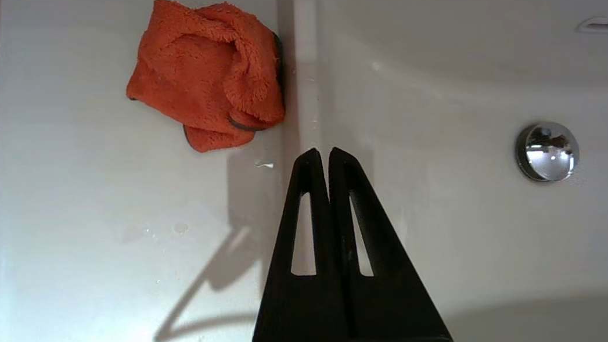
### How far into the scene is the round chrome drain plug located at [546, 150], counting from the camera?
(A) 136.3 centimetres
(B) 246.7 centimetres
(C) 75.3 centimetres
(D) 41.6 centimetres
D

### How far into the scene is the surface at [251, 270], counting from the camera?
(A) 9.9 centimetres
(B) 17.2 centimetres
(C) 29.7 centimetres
C

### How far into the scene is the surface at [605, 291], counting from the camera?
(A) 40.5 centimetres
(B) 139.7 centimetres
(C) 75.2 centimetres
A

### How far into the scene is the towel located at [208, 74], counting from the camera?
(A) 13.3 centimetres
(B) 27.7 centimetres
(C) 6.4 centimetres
B

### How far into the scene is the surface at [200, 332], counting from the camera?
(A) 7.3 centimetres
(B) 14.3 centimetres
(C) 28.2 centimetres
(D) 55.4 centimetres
C

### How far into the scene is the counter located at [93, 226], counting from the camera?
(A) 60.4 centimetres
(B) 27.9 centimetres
B

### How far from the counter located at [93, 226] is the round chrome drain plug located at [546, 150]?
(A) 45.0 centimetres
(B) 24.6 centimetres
A

